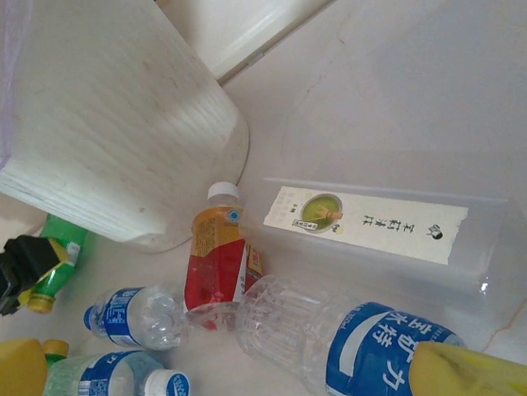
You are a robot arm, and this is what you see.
forward distance from the gripper tips along the gripper's axis to the amber bottle at (215, 255) = 178 mm
the blue-labelled bottle at (366, 360) lateral side relative to the gripper = right
TCP lateral offset to the amber bottle at (215, 255) = left: 9 mm
fingers to the blue-labelled bottle at (366, 360) forward along the gripper's pointing direction = 63 mm
EE-frame vertical error the blue-labelled bottle at (366, 360) = down: 67 mm
